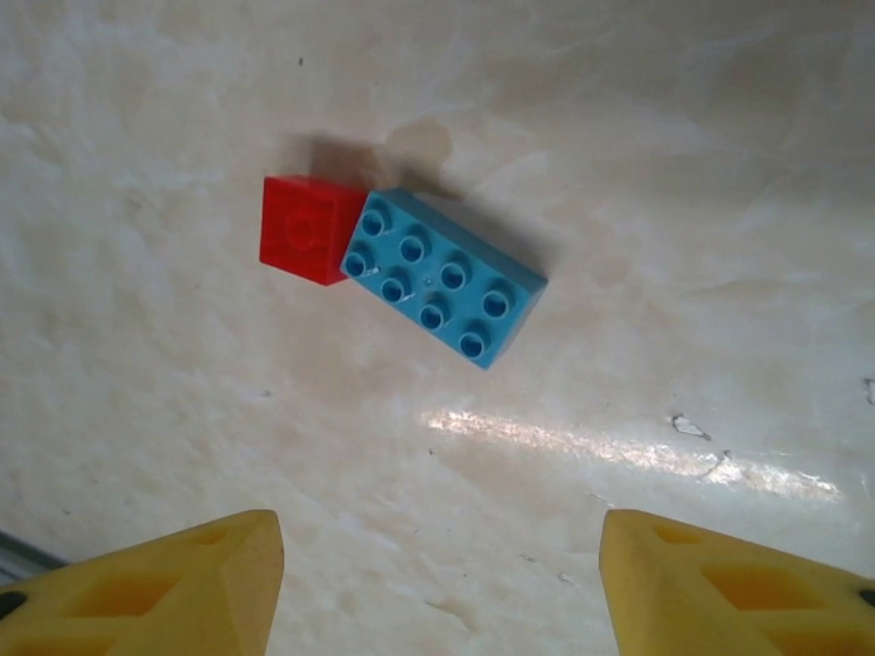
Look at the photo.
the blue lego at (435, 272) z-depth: 7 in.
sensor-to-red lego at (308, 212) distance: 7 in.
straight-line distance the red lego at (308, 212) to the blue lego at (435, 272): 2 in.
